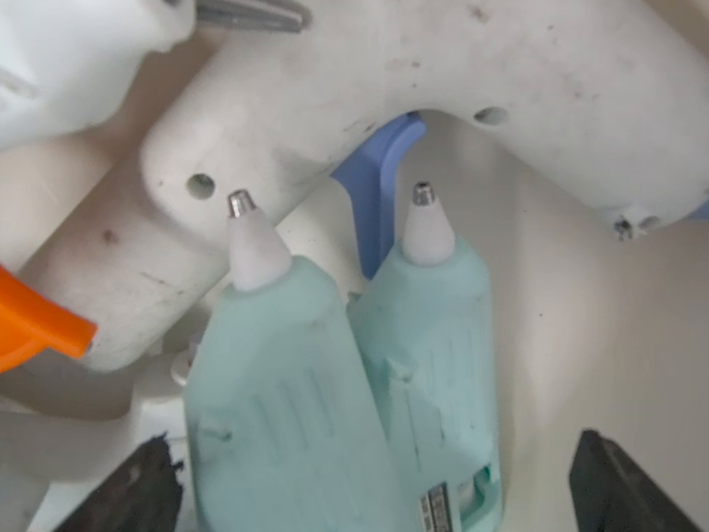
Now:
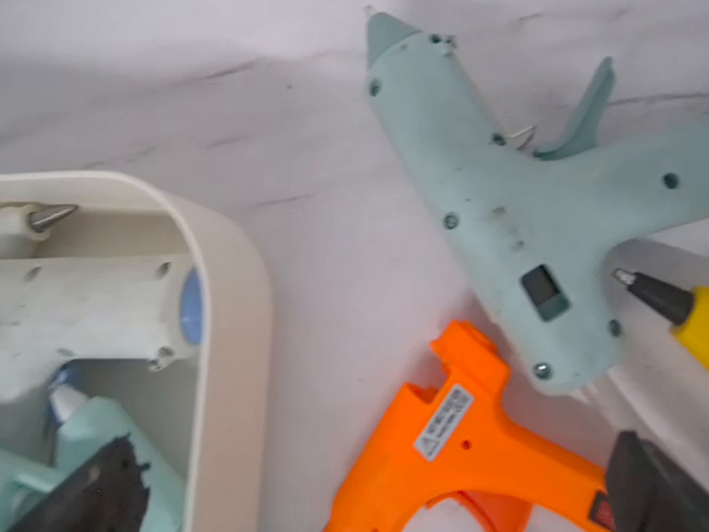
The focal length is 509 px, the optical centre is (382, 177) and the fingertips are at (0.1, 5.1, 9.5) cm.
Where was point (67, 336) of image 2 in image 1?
[546, 106]
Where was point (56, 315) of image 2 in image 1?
[565, 57]
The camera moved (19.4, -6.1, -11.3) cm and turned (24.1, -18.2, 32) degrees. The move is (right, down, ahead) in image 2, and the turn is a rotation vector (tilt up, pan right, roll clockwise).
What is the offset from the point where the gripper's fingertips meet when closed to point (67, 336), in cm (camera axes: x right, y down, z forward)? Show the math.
In image 1: (546, 106)
Lens distortion: small
With the camera's turn undone = (546, 106) rotated by (-24.1, 18.2, -32) degrees = (729, 180)
Disparity in x = 729 − 67 = 662 px
Pixels from centre = 729 − 382 = 347 px
Depth = (focal length × move right − pixels from centre × move ahead) ÷ disparity = (509 × 19.4 − 347 × (-11.3)) ÷ 662 = (9874.6 − (-3921.1)) ÷ 662 = 13795.7 ÷ 662 = 20.8 cm
Right of the camera ≈ -12.9 cm
Down from the camera ≈ 6.1 cm
Offset = (right, down, depth) − fingertips = (-12.9, 6.1, 20.8) − (0.1, 5.1, 9.5) = (-13.0, 1.0, 11.3) cm
Between the fingers? no
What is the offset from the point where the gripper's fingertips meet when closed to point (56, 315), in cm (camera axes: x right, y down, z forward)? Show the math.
In image 1: (565, 57)
Lens distortion: small
With the camera's turn undone = (565, 57) rotated by (-24.1, 18.2, -32) degrees = (707, 127)
Disparity in x = 707 − 56 = 651 px
Pixels from centre = 707 − 382 = 325 px
Depth = (focal length × move right − pixels from centre × move ahead) ÷ disparity = (509 × 19.4 − 325 × (-11.3)) ÷ 651 = (9874.6 − (-3672.5)) ÷ 651 = 13547.1 ÷ 651 = 20.8 cm
Right of the camera ≈ -13.4 cm
Down from the camera ≈ 5.2 cm
Offset = (right, down, depth) − fingertips = (-13.4, 5.2, 20.8) − (0.1, 5.1, 9.5) = (-13.5, 0.1, 11.3) cm
Between the fingers? no
